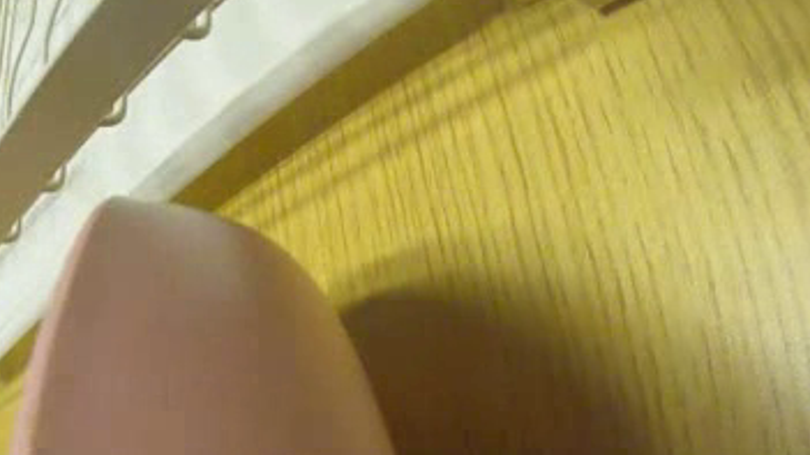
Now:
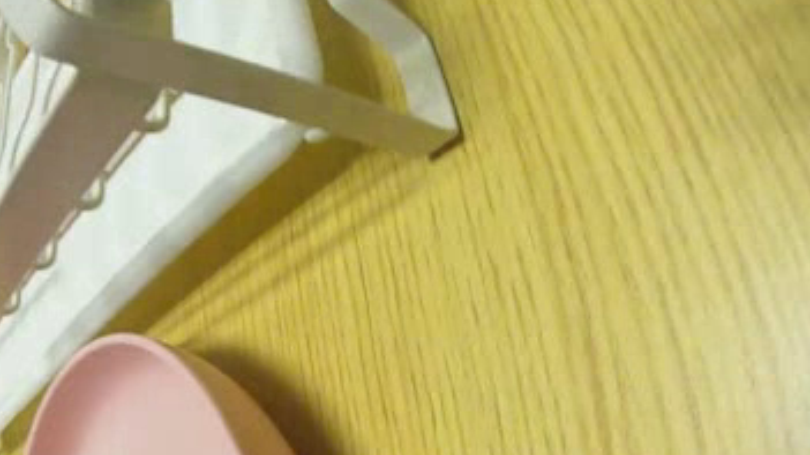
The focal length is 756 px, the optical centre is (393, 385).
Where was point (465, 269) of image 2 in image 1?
[658, 129]
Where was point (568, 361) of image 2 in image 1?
[801, 228]
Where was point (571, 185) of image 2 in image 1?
[790, 44]
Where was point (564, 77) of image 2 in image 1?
out of view
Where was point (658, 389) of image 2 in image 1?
out of view
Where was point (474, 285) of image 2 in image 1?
[672, 146]
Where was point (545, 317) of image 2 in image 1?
[770, 180]
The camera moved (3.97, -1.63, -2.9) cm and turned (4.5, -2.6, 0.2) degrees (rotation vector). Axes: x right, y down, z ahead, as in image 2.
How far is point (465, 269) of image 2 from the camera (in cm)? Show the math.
In image 1: (658, 129)
Lens distortion: too large to triangulate
Depth ≈ 15.7 cm
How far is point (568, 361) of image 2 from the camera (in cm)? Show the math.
In image 1: (801, 228)
Lens distortion: too large to triangulate
Depth ≈ 13.8 cm
